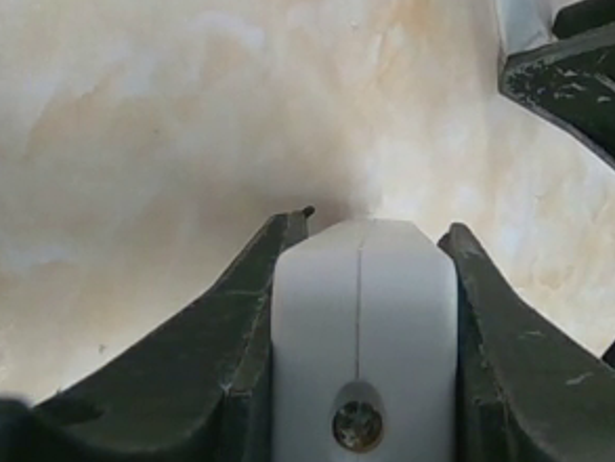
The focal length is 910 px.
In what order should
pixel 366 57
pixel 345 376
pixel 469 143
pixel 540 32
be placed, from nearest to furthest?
pixel 345 376 → pixel 366 57 → pixel 469 143 → pixel 540 32

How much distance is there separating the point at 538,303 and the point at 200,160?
0.594 feet

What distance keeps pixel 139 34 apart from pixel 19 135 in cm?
3.2

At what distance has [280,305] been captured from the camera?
0.319 ft

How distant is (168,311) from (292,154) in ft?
0.161

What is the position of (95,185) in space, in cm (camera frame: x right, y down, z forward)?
(-4.1, -0.9, 18.0)

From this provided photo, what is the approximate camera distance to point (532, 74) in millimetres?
274

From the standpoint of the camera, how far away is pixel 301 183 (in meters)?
0.226

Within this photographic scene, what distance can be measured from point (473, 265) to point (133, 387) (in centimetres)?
5.5

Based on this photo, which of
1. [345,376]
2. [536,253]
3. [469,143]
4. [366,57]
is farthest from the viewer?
[536,253]

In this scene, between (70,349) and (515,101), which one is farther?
(515,101)

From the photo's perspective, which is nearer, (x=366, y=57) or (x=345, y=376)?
(x=345, y=376)

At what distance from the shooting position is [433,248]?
10.2cm

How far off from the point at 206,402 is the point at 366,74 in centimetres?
16.9

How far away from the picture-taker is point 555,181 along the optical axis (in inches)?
13.18

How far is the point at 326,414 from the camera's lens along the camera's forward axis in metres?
0.095

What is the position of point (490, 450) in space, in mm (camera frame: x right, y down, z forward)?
(17, 20, 84)

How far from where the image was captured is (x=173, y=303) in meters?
0.201

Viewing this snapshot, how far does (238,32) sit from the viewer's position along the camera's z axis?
20.1 centimetres

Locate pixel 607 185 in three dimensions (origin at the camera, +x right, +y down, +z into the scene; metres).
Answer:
(0.126, -0.019, 0.373)

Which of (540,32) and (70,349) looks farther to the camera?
(540,32)

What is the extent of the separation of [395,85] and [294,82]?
4.2cm

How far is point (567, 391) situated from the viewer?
0.082 metres
